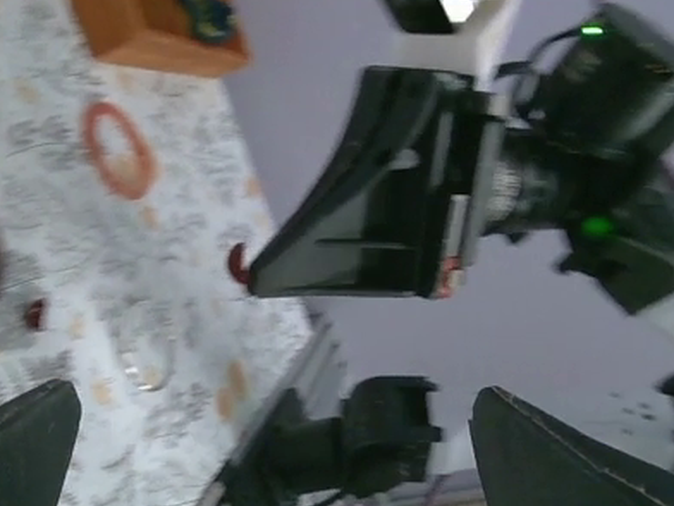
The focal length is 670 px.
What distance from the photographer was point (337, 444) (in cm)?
55.5

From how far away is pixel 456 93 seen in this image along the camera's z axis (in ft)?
0.993

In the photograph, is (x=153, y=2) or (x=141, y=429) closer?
(x=141, y=429)

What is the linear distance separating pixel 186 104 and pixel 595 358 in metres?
0.577

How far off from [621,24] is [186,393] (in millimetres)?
362

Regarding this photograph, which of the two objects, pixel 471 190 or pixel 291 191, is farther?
pixel 291 191

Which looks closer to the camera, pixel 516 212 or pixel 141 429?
pixel 516 212

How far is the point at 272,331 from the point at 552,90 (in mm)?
420

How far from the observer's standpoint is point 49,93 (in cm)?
44.1

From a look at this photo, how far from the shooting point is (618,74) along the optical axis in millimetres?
327

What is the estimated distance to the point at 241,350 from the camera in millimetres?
607

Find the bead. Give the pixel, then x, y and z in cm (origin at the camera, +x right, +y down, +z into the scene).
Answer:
(239, 260), at (-4.2, 0.4, 28.5)

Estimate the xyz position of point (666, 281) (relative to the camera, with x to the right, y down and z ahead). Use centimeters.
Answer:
(18.2, 1.7, 38.5)

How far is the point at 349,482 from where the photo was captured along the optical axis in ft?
1.757

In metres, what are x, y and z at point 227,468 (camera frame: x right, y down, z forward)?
(-0.087, 0.171, 0.513)

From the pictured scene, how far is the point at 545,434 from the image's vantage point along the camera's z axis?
0.112m

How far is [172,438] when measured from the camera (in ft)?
1.496

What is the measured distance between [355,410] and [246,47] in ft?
1.336
